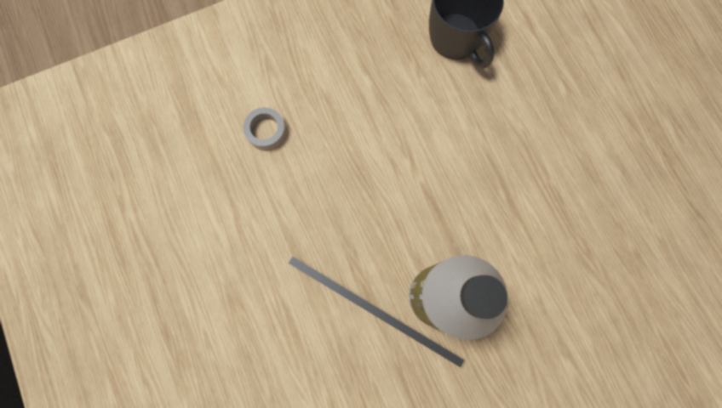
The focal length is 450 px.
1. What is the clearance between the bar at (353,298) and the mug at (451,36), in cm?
About 29.5 centimeters
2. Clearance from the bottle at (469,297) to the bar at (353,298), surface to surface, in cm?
About 1.1 centimeters
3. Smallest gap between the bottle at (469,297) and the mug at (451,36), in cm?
About 22.9 centimeters
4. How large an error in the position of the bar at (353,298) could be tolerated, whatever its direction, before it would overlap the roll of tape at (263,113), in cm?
About 12.9 centimeters
